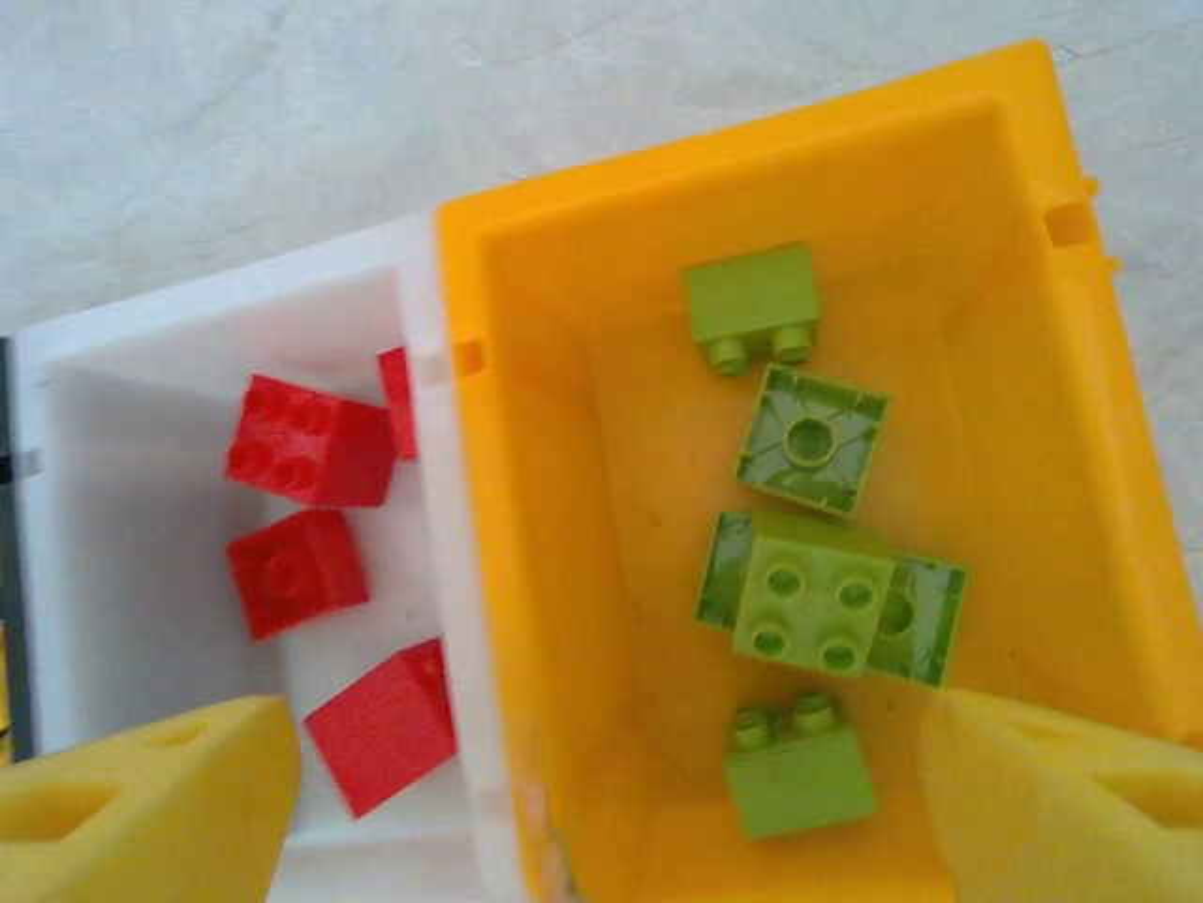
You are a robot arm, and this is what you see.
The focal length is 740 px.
the green brick at (754,301), width
No need to be exact.
31mm
Please tell me whether the orange-yellow rectangular plastic bin at (937,192) or the green brick at (754,301) is farther from the camera.
the green brick
